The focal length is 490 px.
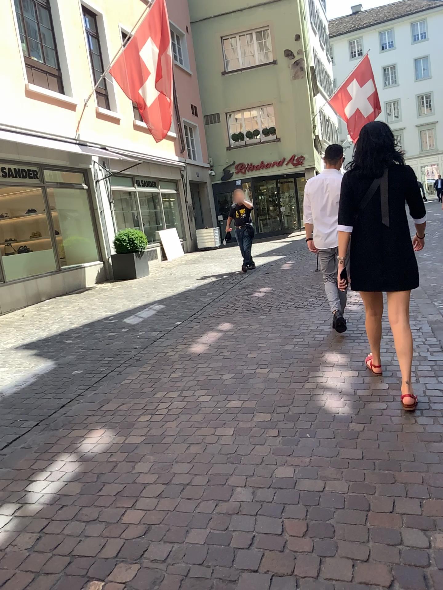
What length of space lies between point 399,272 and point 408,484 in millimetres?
1255

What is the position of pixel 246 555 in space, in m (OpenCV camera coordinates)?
(0.09, 0.98, 1.84)

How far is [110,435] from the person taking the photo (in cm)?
308

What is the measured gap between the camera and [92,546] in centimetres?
202

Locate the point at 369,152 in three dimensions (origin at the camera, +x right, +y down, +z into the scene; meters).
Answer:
(0.86, -0.83, 2.90)

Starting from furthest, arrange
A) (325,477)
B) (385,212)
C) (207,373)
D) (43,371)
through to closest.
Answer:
(43,371)
(207,373)
(385,212)
(325,477)

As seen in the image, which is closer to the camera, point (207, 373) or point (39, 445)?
point (39, 445)

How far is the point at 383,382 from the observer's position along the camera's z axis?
341 cm

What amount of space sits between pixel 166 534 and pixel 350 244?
198 cm

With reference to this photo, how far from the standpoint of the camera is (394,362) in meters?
3.56

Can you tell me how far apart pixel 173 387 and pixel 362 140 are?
2219mm

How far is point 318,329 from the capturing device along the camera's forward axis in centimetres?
493

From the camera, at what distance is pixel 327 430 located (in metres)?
2.77

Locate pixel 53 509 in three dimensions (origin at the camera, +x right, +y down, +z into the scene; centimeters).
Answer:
(-80, 103, 234)

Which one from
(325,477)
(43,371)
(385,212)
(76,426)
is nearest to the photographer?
(325,477)

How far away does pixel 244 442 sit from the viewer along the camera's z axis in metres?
2.75

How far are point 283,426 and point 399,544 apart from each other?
1.11 metres

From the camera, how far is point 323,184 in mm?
4492

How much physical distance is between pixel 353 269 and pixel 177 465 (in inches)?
62.3

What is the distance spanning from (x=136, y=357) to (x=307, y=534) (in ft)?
10.3

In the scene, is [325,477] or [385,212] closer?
[325,477]

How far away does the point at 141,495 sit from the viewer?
7.70ft
